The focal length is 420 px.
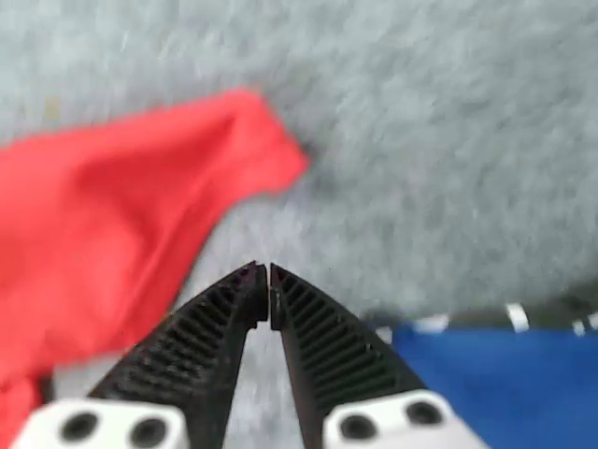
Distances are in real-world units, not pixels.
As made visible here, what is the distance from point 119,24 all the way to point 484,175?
14.0 centimetres

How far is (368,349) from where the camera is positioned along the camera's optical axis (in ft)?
0.31

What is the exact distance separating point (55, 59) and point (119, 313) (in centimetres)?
9.6

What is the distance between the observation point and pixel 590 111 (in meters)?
0.15

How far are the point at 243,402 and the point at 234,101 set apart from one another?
113mm

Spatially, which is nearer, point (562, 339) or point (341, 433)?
point (341, 433)

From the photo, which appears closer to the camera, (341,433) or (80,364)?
(341,433)

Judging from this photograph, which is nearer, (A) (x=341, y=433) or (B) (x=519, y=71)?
(A) (x=341, y=433)

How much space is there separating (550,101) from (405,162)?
0.173ft

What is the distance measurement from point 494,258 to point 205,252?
10.6 cm

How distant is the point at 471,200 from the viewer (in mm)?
152

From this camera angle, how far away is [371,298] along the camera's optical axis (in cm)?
15.7

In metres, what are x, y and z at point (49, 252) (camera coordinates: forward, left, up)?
(0.160, 0.091, -0.012)

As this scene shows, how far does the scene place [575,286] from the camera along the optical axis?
0.15 metres

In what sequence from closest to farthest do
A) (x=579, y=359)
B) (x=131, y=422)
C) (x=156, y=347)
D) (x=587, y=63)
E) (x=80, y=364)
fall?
(x=131, y=422) → (x=156, y=347) → (x=579, y=359) → (x=587, y=63) → (x=80, y=364)

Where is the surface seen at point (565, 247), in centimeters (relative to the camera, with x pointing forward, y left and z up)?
(15.2, -9.7, -1.0)

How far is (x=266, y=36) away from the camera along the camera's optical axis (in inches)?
5.91

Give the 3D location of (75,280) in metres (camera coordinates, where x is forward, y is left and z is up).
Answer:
(0.161, 0.082, -0.023)

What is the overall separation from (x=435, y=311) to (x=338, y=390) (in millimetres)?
83

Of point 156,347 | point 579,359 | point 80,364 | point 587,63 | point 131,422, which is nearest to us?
point 131,422

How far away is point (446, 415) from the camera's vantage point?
75 mm

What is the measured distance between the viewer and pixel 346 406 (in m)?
0.08

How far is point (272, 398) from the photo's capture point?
16.2 centimetres
